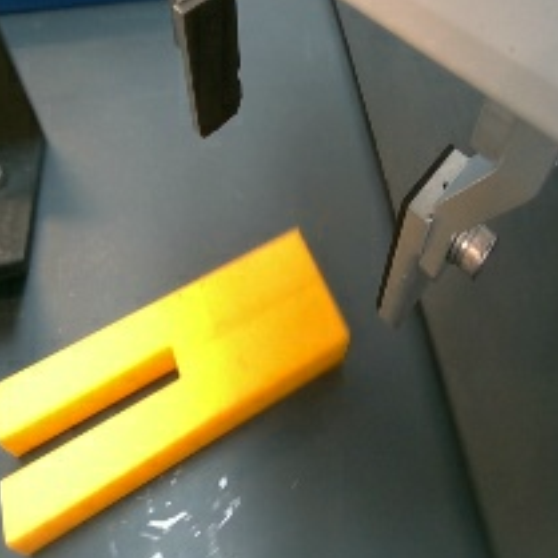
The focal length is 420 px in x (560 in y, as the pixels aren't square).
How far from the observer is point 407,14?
0.241ft

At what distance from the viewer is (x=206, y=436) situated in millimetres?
179

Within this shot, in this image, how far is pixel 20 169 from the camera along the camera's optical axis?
24.3 centimetres

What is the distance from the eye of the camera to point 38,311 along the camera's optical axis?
0.702 ft

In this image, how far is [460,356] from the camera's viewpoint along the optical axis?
0.629ft

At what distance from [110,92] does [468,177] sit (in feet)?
0.84

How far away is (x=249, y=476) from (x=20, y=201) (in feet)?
0.57

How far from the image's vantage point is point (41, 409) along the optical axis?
17.3 cm

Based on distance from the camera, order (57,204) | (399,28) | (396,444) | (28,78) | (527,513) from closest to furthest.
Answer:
(399,28) < (527,513) < (396,444) < (57,204) < (28,78)

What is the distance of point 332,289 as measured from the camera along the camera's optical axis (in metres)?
0.23

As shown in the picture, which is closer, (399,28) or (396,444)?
(399,28)

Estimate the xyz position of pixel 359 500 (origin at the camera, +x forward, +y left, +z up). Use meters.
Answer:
(0.181, -0.035, -0.072)

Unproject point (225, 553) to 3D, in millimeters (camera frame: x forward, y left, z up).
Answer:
(171, 22, -85)

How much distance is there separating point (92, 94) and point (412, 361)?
244mm

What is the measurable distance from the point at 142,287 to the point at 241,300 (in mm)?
60

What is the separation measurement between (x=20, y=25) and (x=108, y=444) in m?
0.28

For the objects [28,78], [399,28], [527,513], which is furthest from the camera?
[28,78]

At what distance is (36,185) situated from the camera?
9.50 inches

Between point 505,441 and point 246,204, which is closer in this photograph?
point 505,441

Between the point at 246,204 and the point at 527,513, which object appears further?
the point at 246,204

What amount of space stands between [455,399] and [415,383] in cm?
2.0

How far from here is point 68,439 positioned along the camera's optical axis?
7.34 inches

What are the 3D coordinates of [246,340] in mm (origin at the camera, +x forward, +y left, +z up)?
(188, 14, -21)
